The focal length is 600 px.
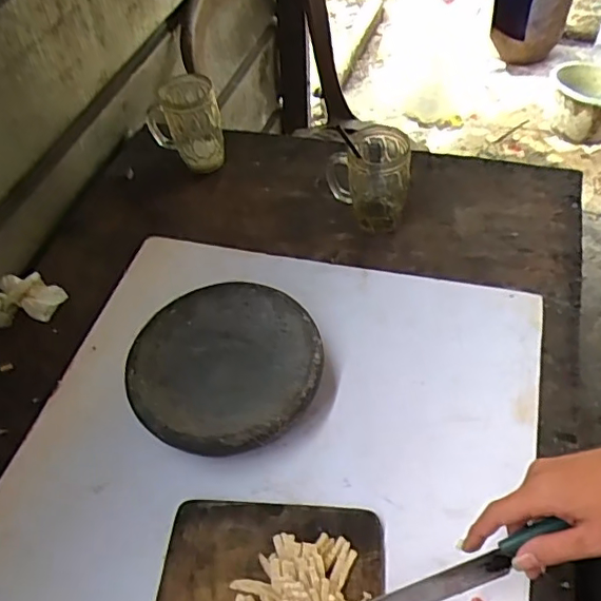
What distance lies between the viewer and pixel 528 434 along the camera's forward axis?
0.608 meters

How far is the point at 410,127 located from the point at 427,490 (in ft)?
5.740

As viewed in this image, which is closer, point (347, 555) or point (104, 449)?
point (347, 555)

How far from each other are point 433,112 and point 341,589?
1.940 m

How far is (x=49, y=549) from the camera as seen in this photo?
1.889 ft

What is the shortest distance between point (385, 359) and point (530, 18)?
6.902ft

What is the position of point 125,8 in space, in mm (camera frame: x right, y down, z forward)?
(-247, -412, 850)

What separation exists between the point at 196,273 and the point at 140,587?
381 mm

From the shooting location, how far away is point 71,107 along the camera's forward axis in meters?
0.830

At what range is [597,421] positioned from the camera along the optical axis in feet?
4.592

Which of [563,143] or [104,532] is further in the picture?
[563,143]

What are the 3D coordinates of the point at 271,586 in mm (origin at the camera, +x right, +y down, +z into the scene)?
(-25, 243, 510)

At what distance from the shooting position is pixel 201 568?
0.536 m

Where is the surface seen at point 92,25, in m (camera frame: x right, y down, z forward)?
(-0.277, -0.365, 0.799)

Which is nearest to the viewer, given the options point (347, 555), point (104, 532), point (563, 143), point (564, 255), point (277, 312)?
point (347, 555)

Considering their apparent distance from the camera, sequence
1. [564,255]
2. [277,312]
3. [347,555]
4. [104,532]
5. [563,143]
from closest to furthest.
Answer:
[347,555] < [104,532] < [277,312] < [564,255] < [563,143]

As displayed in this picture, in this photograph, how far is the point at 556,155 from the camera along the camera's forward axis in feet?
6.751

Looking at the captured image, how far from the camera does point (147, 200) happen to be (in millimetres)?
849

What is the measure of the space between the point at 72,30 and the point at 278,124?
0.888 meters

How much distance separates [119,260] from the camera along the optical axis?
2.604 feet

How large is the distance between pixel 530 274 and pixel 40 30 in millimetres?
661

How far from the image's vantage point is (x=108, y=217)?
84.2 cm
